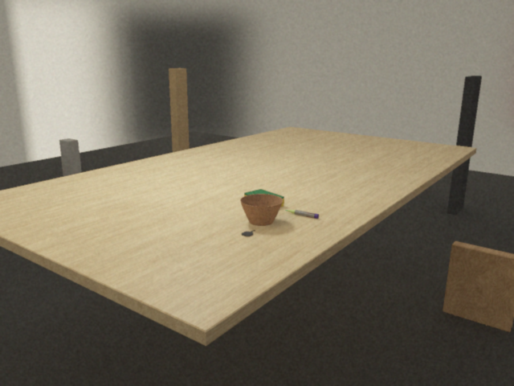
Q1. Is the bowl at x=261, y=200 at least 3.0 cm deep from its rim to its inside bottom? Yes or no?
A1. Yes.

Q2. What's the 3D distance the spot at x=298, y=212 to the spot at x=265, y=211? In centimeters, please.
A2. 14.4 cm.

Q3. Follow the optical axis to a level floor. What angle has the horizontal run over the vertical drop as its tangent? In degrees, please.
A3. 73°.

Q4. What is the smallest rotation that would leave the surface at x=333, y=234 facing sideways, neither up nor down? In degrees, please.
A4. 90°.

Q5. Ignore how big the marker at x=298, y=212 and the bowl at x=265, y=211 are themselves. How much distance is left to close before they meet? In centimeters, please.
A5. 6.3 cm.

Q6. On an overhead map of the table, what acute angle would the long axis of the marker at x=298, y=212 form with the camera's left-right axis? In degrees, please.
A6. 31°.

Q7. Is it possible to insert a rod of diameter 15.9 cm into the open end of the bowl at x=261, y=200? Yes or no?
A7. No.

